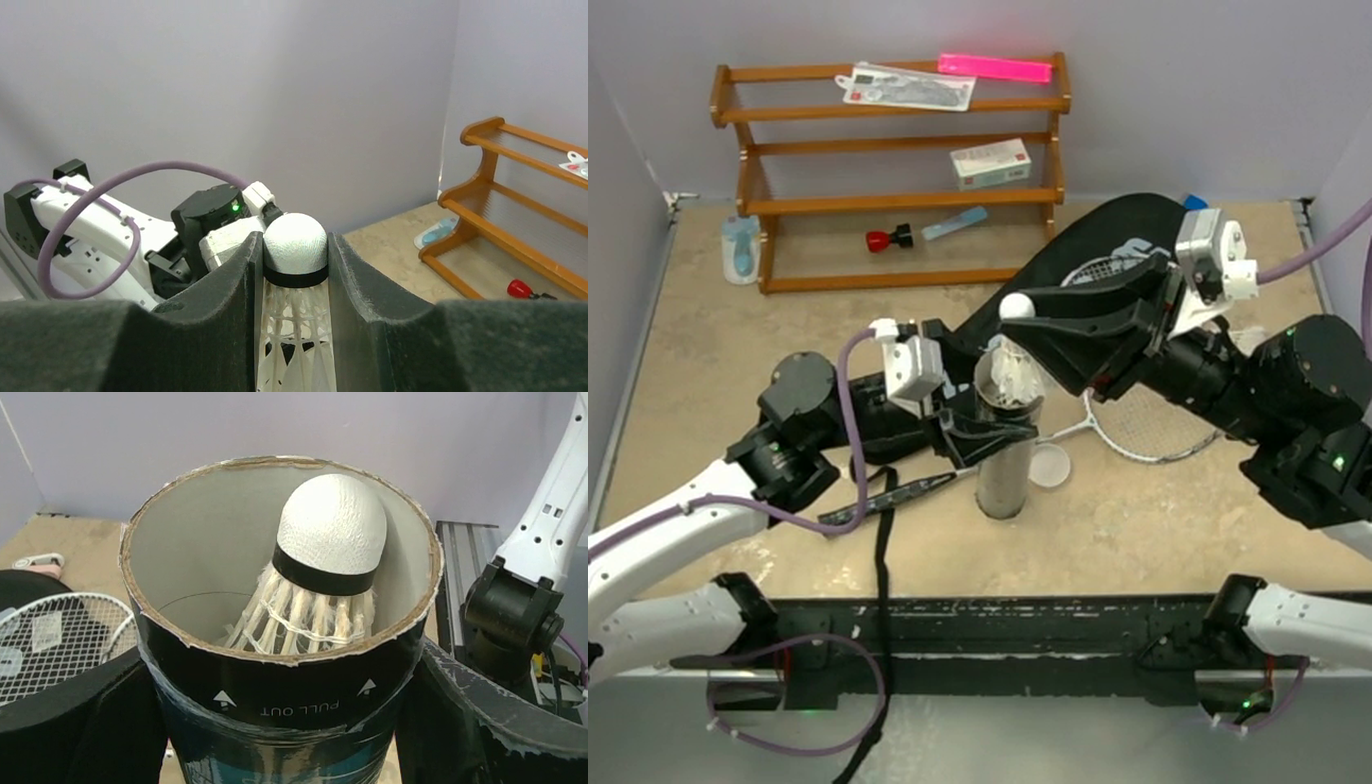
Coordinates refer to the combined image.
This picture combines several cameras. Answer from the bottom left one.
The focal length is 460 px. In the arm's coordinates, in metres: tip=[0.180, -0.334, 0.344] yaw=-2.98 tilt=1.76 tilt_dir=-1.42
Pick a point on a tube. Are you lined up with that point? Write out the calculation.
Tube: pixel (272, 709)
Going straight down, the gripper lands at: (295, 635)
Gap right in the picture ≈ 0.001 m
Gap up in the picture ≈ -0.053 m
Picture right, in the arm's axes = (cos(yaw), sin(yaw)) = (cos(-2.98), sin(-2.98)) = (-0.987, -0.161)
Picture up, in the arm's axes = (-sin(yaw), cos(yaw)) = (0.161, -0.987)
Move = gap right · picture right + gap up · picture up = 0.001 · (-0.987, -0.161) + (-0.053) · (0.161, -0.987) = (-0.010, 0.052) m
Goal = tip + move = (0.180, -0.334) + (-0.010, 0.052) = (0.170, -0.282) m
Length of the move = √((-0.010)² + 0.052²) = 0.053 m
Lined up (within 0.02 m)? 0.053 ≥ 0.02, so no
